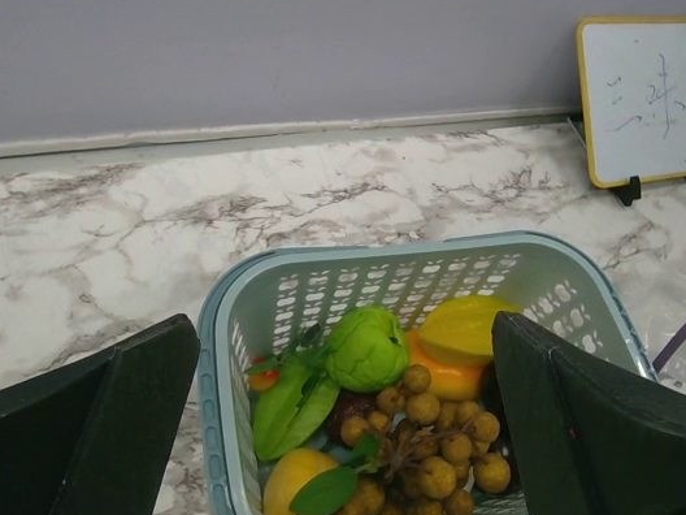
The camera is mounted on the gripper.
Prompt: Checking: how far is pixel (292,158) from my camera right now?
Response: It's about 23.9 inches away.

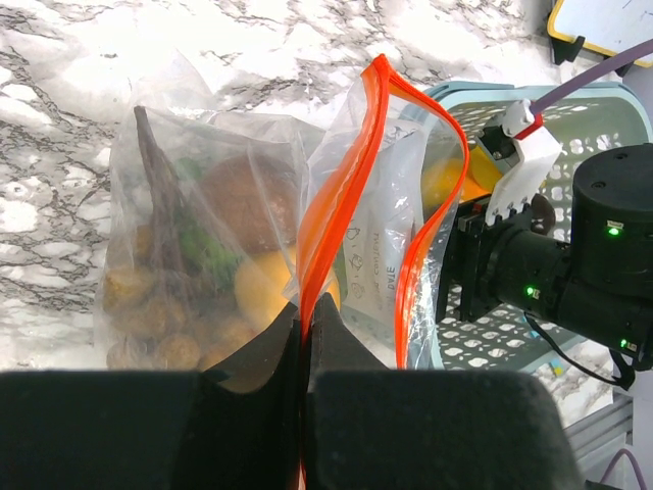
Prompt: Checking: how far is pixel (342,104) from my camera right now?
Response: It's about 15.0 inches away.

